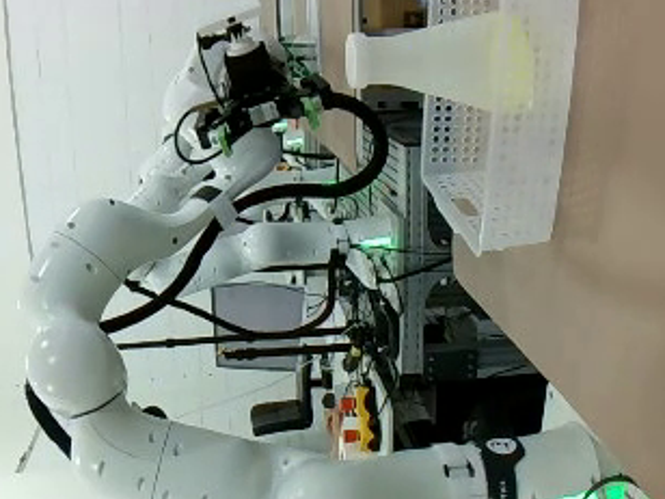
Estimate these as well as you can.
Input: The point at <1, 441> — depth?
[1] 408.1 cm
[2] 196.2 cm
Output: 1
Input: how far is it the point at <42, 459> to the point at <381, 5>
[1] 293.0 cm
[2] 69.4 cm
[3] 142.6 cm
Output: 1
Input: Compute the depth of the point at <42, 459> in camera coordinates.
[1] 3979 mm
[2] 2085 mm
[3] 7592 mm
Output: 1
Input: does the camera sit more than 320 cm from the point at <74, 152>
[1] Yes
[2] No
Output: 1
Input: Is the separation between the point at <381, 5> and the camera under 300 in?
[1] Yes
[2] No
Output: 1
